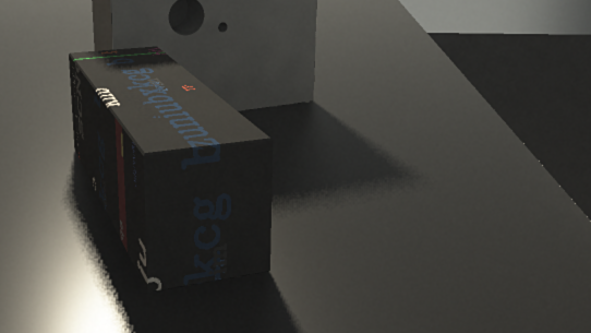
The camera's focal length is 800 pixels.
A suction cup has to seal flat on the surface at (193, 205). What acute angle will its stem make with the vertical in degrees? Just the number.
90
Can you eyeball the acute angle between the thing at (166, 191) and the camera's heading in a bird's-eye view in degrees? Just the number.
25
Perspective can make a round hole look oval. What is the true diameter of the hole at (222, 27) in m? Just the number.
0.007
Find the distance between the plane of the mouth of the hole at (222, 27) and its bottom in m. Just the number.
0.010
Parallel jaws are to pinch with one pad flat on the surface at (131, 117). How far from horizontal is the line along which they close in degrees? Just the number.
90
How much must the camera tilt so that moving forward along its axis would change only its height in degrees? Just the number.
69
